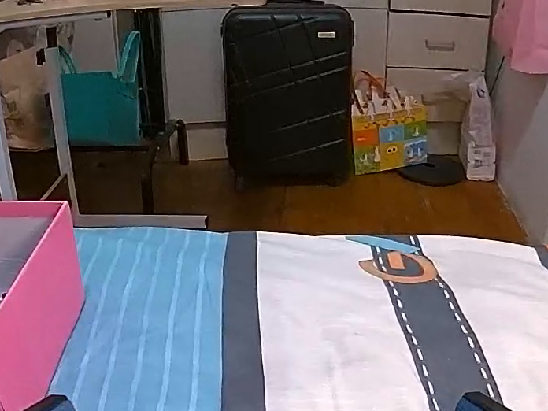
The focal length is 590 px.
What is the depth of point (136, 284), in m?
0.56
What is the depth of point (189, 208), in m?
1.59
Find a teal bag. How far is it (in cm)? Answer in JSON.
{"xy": [100, 103], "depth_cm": 147.7}
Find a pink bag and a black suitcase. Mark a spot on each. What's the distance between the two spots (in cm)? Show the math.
Pink bag: pixel (524, 24), depth ≈ 122.0 cm
Black suitcase: pixel (288, 49), depth ≈ 145.6 cm
Gap across the image ≈ 56.0 cm
Depth gap = 145.6 - 122.0 = 23.6 cm
Total distance = √(gap across the image² + depth gap²) = √(56.0² + 23.6²) = 60.8 cm
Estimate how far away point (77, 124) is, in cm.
146.8
